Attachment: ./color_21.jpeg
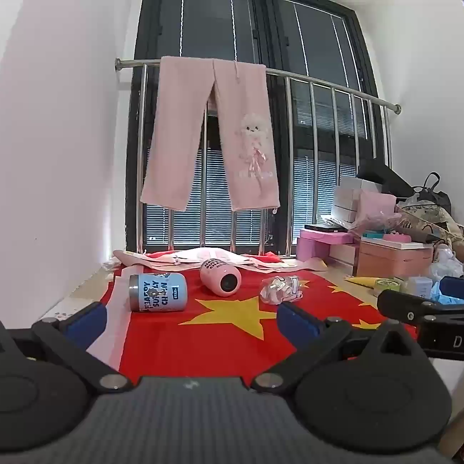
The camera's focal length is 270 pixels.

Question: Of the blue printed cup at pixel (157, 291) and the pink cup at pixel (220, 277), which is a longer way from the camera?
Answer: The pink cup is the more distant one.

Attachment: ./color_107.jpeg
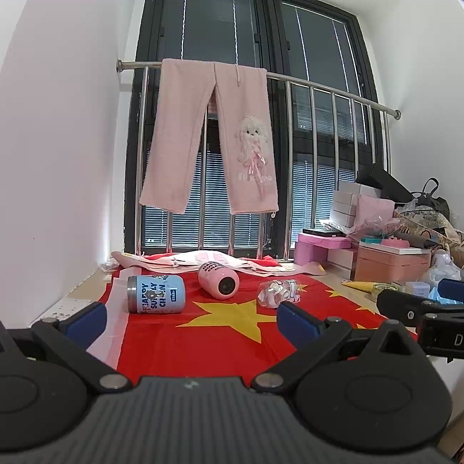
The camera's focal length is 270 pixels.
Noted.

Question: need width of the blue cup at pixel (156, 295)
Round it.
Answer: I'd put it at 7 centimetres.

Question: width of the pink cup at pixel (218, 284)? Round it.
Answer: Looks like 7 centimetres.

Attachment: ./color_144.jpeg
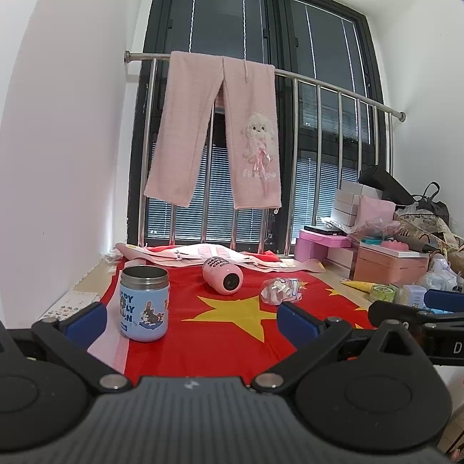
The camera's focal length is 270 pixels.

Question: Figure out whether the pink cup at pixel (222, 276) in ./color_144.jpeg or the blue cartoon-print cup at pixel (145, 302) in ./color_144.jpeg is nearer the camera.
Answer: The nearer one is the blue cartoon-print cup.

